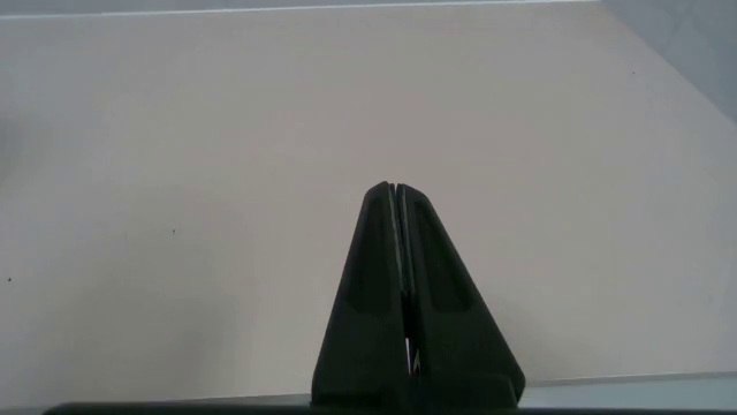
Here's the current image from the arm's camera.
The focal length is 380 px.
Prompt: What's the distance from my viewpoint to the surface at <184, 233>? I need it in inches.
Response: About 13.8 in from the camera.

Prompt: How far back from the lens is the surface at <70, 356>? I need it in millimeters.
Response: The camera is 287 mm from the surface at <70, 356>.

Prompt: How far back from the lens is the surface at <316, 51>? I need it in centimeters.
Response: Somewhere near 54.3 cm.

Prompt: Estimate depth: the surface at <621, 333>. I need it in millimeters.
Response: Roughly 287 mm from the viewpoint.

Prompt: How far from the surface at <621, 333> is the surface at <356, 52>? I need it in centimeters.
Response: ~45.9 cm

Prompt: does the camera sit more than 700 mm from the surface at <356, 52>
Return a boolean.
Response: False

